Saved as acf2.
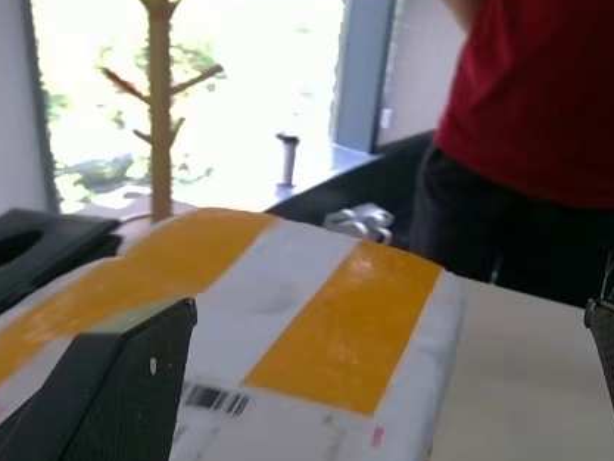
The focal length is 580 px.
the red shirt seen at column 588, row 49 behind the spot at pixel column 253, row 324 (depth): 62.6 cm
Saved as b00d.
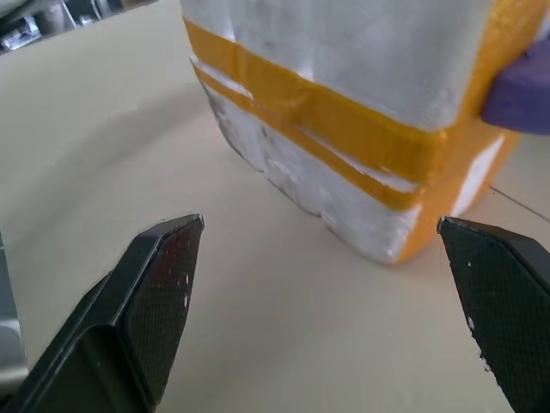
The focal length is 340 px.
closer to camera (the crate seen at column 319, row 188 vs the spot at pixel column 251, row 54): The spot at pixel column 251, row 54
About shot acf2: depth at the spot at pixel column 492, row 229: 99.0 cm
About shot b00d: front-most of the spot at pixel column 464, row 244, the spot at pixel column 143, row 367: The spot at pixel column 143, row 367
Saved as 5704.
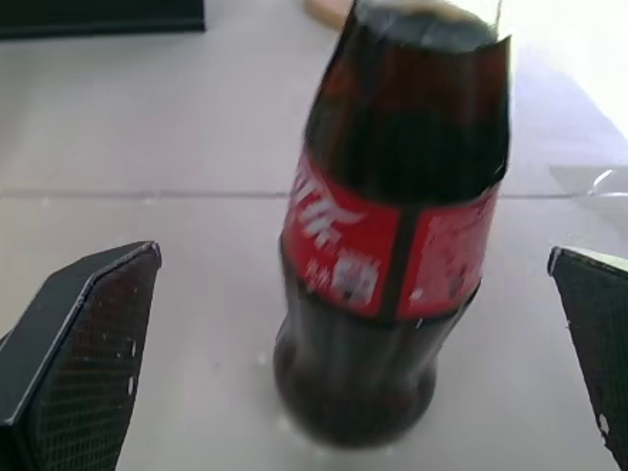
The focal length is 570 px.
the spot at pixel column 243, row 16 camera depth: 48.0 cm
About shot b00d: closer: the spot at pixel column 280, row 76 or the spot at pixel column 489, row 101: The spot at pixel column 489, row 101
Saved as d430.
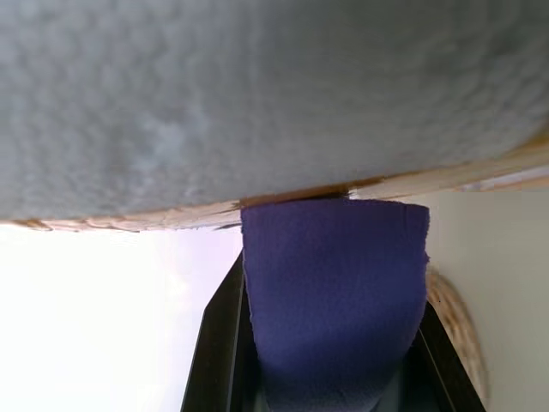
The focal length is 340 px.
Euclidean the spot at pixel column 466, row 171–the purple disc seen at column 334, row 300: 3.7 cm
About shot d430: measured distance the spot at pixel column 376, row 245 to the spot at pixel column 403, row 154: 1.6 cm
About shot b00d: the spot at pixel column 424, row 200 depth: 20.1 cm
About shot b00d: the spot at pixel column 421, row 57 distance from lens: 12.8 cm
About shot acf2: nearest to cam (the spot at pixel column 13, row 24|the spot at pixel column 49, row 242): The spot at pixel column 49, row 242
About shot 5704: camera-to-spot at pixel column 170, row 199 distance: 29.6 cm
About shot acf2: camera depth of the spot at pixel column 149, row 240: 29.1 cm
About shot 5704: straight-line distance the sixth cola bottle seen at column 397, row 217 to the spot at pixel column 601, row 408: 5.9 cm
